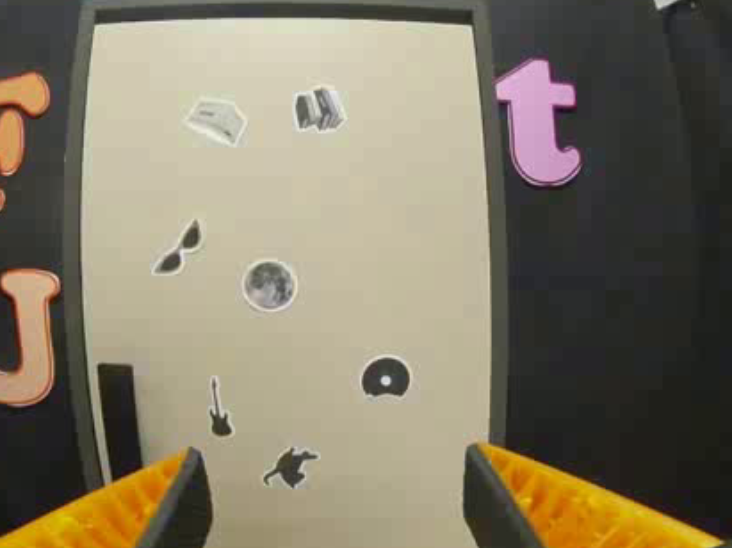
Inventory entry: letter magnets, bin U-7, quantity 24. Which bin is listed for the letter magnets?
The letter magnets are listed in bin U-7.
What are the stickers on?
A cream panel with a dark frame
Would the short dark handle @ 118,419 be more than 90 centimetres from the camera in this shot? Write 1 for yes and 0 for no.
0
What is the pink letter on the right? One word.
T
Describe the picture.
A gripper with orange fingers faces a cream panel in a dark frame, dotted with black-and-white stickers and flanked by colourful letters on a black surface.
